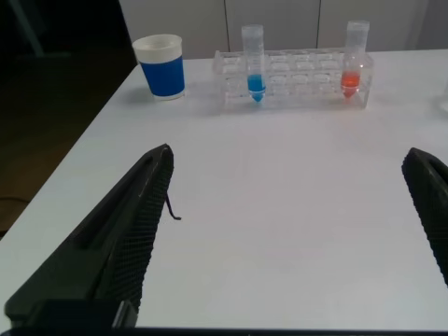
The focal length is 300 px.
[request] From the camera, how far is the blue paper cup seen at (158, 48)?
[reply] Roughly 45.8 cm.
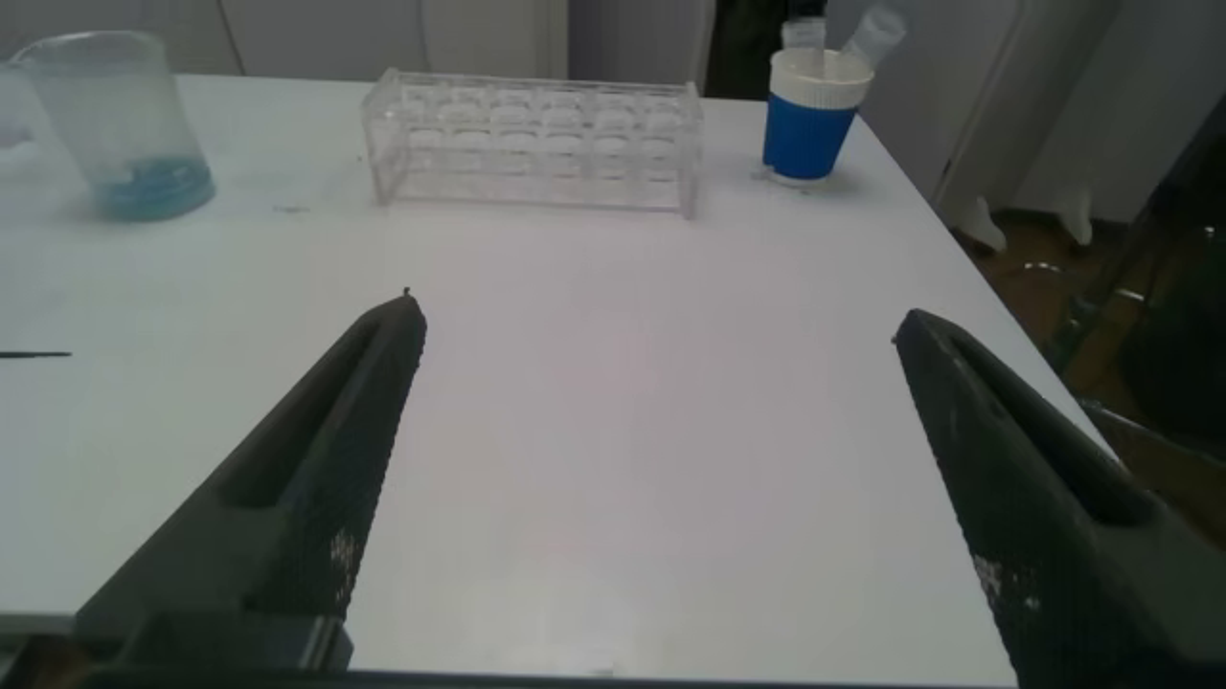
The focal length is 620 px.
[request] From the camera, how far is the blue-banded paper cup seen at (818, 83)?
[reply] Roughly 45.1 cm.
